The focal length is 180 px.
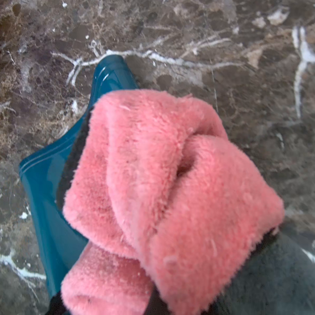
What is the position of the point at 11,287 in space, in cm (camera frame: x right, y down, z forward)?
(-18.7, 15.8, 25.8)

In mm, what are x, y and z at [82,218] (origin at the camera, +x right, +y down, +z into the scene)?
(-36, 28, 91)

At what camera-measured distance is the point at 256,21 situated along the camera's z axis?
14.4 centimetres

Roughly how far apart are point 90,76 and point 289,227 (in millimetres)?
246

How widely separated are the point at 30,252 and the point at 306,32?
367mm

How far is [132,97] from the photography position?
3.44 inches

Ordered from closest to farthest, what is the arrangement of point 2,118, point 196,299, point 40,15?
point 196,299 < point 40,15 < point 2,118

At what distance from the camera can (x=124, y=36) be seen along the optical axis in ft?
0.65

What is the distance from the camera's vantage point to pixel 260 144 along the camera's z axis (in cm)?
14.1

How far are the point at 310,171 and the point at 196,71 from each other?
128 millimetres

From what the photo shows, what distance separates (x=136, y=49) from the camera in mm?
192

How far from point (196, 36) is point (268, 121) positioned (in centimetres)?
10.2

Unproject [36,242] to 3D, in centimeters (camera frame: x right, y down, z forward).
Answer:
(-14.8, 9.9, 24.3)

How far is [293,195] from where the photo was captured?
130 millimetres

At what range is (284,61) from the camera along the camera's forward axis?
135mm

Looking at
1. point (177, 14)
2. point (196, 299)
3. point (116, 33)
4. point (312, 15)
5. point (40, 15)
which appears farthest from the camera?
point (40, 15)

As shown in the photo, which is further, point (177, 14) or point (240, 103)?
point (177, 14)

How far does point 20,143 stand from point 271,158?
300 millimetres

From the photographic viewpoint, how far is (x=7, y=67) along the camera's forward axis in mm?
273

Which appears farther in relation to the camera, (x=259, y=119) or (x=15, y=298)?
(x=15, y=298)

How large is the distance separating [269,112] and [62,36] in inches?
10.00

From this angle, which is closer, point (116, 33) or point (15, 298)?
point (116, 33)

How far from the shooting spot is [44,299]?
235 millimetres
